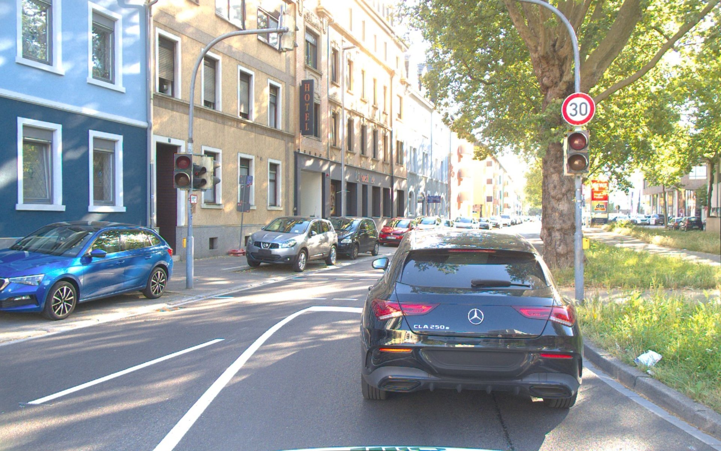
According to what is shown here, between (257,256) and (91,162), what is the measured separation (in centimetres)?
525

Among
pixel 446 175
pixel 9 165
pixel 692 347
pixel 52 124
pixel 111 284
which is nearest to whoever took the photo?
pixel 692 347

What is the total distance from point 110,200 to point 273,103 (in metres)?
11.2

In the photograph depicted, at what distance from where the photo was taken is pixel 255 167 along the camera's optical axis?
25.2 m

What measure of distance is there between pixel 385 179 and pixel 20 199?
99.4ft

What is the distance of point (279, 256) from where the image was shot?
1817cm

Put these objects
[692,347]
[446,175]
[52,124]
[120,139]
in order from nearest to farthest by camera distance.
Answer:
[692,347]
[52,124]
[120,139]
[446,175]

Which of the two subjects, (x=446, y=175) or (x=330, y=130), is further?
(x=446, y=175)

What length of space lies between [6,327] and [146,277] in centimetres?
295

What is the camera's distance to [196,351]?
7253 millimetres

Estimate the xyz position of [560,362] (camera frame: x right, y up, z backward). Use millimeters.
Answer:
(1333, -921, -4161)

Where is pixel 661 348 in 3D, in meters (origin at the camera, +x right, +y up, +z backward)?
(3.11, -1.27, -6.38)

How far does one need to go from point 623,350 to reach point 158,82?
19.3 meters

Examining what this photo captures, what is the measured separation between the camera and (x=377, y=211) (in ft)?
138

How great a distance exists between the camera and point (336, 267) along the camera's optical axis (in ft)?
66.4

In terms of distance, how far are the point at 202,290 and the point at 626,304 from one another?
905cm

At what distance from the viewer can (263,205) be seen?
25.9 metres

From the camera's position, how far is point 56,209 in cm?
1532

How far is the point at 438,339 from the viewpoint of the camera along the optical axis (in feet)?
14.2

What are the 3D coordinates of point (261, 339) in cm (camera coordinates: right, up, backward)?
(-136, -146, -786)

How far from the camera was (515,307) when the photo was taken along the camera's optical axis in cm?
436
